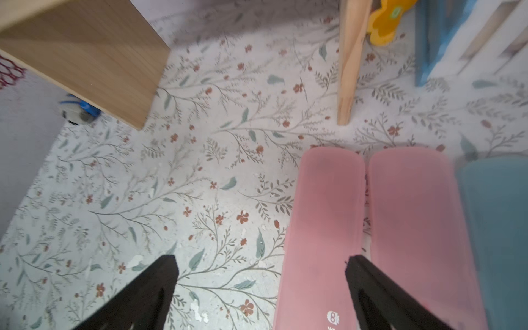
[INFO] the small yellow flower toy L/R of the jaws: right
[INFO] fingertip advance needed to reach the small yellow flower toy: 0.237 m
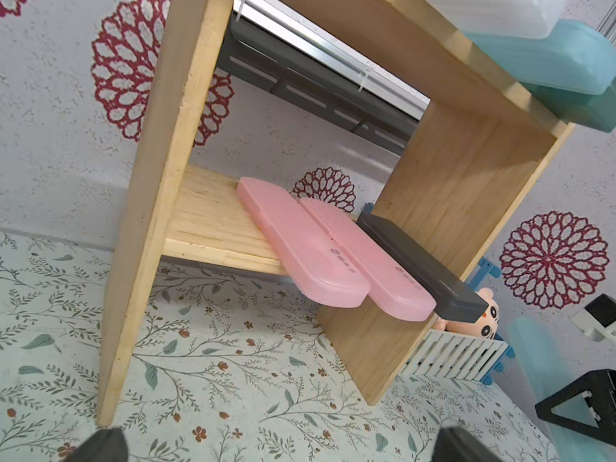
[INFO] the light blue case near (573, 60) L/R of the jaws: right
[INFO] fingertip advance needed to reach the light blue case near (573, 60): 0.188 m
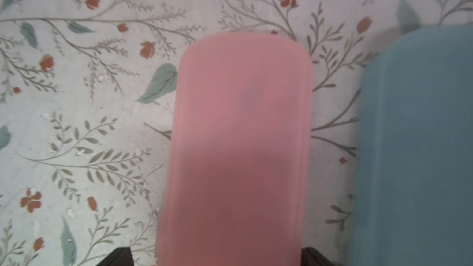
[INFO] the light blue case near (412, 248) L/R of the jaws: right
